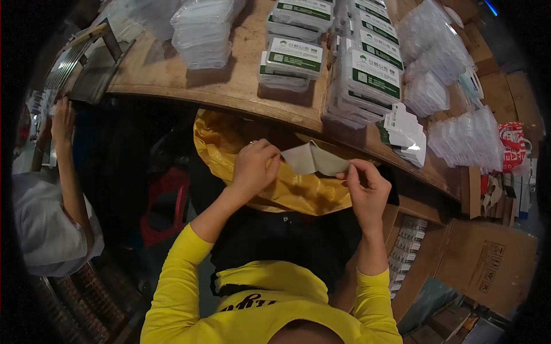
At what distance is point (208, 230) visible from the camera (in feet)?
0.884

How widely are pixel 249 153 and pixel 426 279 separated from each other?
0.883m

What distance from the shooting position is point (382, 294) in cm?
23.6

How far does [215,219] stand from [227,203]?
0.035 m

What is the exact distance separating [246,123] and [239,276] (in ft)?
1.593

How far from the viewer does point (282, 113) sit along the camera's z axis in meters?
0.290

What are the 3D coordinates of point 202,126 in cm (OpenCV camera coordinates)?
(-16.7, -11.6, 33.3)

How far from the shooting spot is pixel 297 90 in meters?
0.272

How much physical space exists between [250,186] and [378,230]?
0.709 feet

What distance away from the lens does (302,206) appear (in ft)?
1.464

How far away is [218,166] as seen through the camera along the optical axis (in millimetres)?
376

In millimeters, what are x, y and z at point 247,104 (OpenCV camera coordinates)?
(-59, -132, 279)

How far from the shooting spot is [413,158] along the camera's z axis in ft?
1.025

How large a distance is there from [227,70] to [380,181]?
0.316m

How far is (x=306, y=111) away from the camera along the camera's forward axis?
11.63 inches

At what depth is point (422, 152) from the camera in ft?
1.016

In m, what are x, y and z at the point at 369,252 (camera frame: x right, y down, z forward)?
(0.151, 0.121, 0.256)
